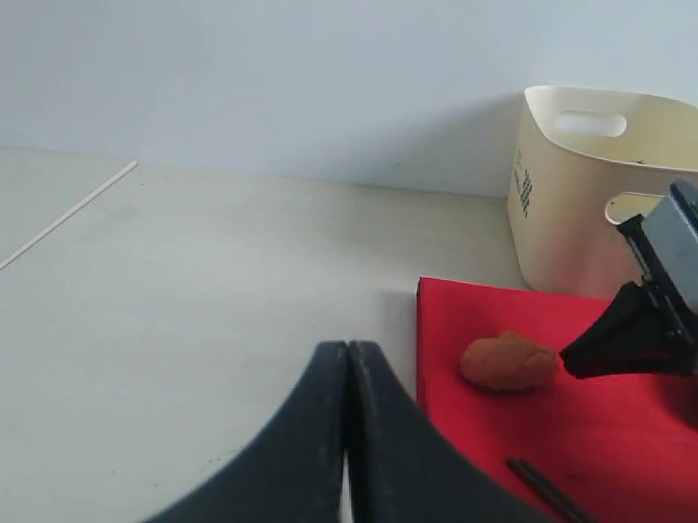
farther object (the point at column 205, row 459 | the point at column 651, row 69):
The point at column 651, row 69
farther object (the point at column 120, row 117 | the point at column 237, row 363):
The point at column 120, row 117
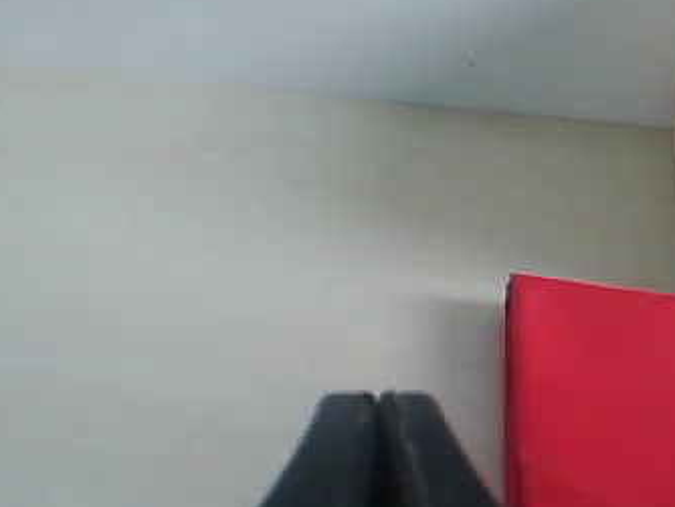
farther object (the point at column 623, row 376 | the point at column 1, row 150):
The point at column 1, row 150
farther object (the point at column 59, row 160 | the point at column 306, row 326):
The point at column 59, row 160
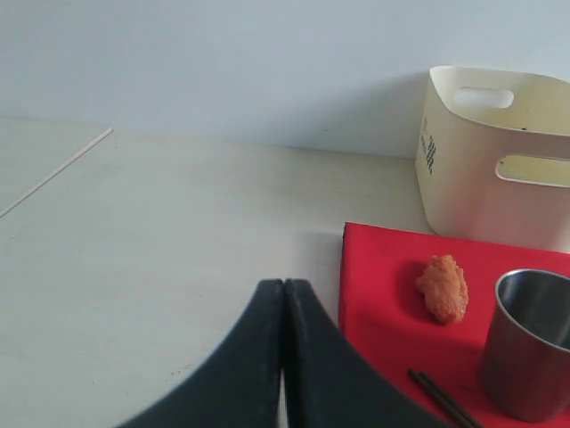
farther object (the point at column 364, row 203 | the point at column 503, row 377):
The point at column 364, row 203
farther object (the point at column 216, row 375 | the point at column 427, row 263):
The point at column 427, row 263
